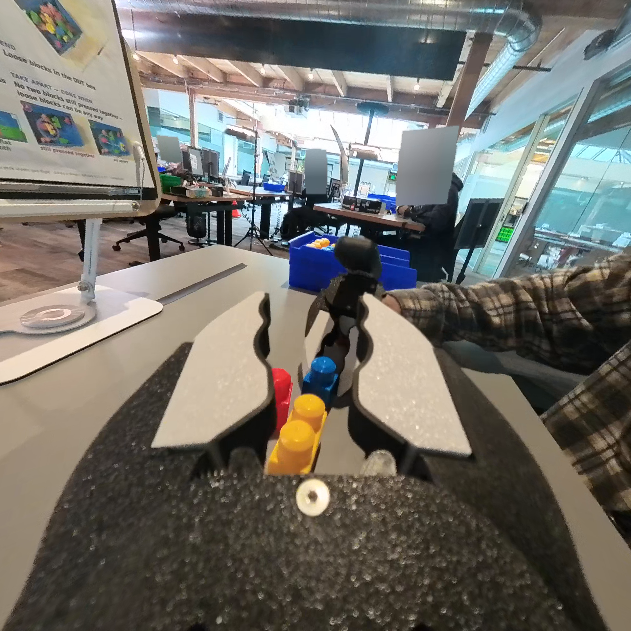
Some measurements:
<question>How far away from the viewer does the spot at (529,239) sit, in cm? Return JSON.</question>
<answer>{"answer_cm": 344}</answer>
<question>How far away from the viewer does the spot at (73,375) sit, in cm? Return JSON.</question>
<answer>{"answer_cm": 28}</answer>
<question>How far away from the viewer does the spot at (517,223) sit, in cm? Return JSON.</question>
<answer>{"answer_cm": 392}</answer>
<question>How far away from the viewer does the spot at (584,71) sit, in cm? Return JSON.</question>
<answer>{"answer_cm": 300}</answer>
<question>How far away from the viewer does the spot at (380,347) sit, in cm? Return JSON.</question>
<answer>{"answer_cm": 9}</answer>
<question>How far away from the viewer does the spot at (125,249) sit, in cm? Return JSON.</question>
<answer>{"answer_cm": 290}</answer>
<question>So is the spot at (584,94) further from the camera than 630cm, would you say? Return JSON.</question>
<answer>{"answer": false}</answer>
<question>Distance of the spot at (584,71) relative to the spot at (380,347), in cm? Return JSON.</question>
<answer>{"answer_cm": 503}</answer>
